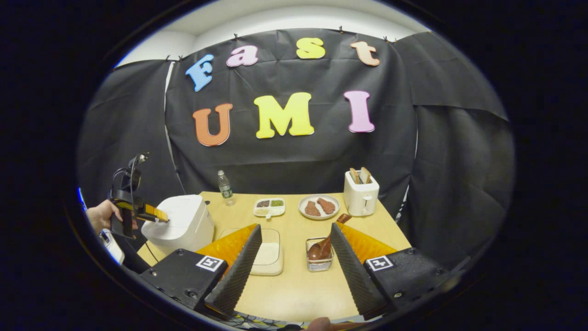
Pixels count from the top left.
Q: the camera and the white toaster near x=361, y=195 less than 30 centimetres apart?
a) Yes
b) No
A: b
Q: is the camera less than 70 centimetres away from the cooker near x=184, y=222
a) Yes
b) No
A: a
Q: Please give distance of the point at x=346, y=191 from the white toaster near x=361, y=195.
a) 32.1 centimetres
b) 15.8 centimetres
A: b
